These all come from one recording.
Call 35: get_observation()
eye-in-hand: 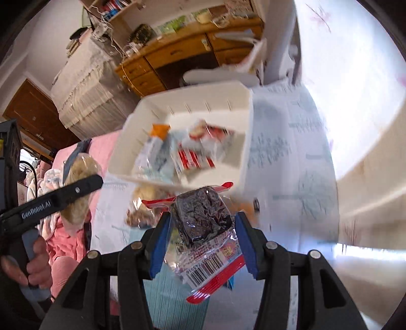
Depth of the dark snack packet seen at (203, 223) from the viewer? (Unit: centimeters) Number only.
11.8
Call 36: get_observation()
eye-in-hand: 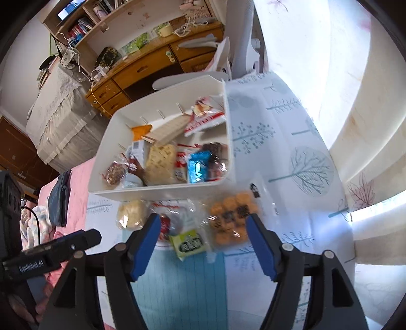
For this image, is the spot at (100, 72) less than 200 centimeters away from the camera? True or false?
true
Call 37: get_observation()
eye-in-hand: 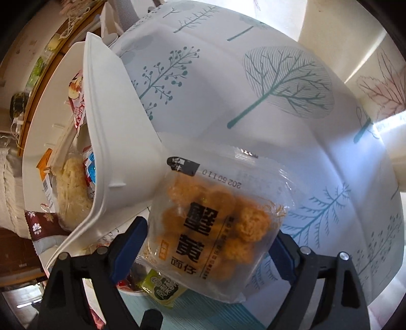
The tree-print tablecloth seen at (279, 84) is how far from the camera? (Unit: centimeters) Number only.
11.9
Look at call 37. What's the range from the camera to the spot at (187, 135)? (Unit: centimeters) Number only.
14.3
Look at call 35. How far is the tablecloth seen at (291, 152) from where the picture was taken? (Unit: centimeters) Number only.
28.7
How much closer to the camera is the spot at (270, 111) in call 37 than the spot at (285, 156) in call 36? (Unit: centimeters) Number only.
13.6
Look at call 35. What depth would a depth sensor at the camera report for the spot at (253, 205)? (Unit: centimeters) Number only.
27.8
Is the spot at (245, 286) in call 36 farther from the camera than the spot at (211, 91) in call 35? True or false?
false
